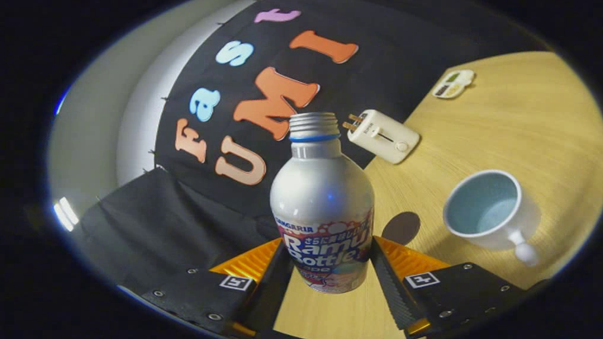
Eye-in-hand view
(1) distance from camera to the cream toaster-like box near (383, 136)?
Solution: It's roughly 49.6 centimetres from the lens.
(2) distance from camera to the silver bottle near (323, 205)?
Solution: It's roughly 9.9 centimetres from the lens.
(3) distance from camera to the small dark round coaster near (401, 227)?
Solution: It's roughly 35.3 centimetres from the lens.
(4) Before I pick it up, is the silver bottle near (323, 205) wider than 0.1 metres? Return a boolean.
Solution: false
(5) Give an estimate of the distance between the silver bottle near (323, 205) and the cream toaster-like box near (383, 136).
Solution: Looks like 44.8 centimetres.
